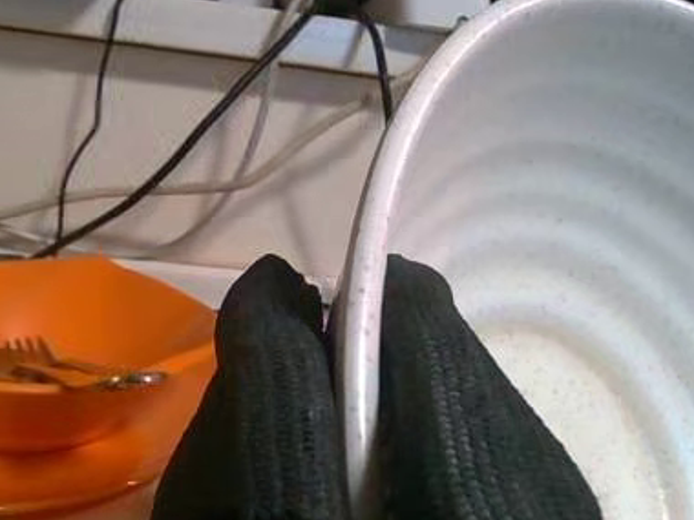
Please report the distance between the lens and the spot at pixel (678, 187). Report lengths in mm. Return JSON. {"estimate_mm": 168}
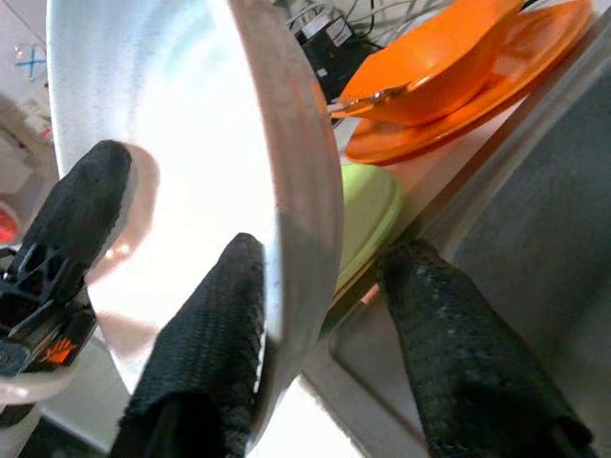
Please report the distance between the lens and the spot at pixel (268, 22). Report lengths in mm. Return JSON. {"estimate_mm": 84}
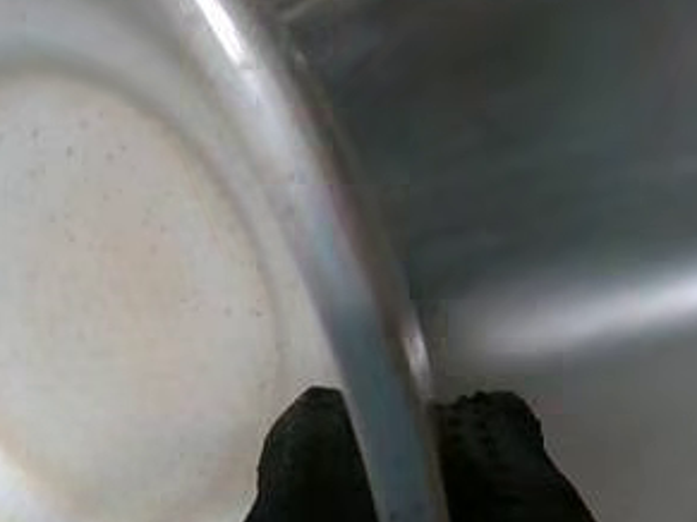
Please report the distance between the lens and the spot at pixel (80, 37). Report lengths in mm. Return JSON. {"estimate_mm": 118}
